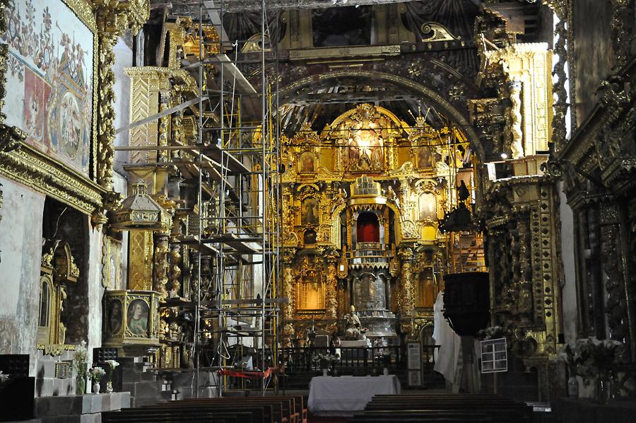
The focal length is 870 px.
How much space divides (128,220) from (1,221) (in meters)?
3.88

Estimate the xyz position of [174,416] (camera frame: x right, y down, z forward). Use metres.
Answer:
(-1.56, 2.23, 9.51)

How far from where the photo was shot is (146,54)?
19.5 meters

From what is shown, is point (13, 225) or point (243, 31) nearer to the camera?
point (13, 225)

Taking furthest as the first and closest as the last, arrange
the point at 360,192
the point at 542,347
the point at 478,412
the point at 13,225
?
the point at 360,192
the point at 542,347
the point at 13,225
the point at 478,412

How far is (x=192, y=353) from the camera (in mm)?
20359

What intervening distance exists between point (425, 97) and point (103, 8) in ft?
28.6

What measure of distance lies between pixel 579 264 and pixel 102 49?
9.01 metres

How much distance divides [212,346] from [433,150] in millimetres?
14384

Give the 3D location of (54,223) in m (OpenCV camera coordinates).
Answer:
(-4.35, 0.20, 14.41)

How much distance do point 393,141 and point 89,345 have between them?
20.8m

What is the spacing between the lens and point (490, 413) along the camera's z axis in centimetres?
918

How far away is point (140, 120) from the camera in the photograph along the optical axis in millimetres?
16828

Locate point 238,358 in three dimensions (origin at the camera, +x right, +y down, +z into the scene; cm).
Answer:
(-211, 390, 2311)

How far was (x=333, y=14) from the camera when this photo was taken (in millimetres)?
22469

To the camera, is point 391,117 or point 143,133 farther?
point 391,117

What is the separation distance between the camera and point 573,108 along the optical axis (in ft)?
41.2

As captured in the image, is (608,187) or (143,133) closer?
(608,187)

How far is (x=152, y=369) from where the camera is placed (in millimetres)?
16484

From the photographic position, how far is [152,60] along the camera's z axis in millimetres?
19625

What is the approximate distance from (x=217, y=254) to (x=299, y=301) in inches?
568

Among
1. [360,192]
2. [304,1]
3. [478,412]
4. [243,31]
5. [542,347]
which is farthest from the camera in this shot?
[360,192]

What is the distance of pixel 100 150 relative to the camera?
1514 centimetres
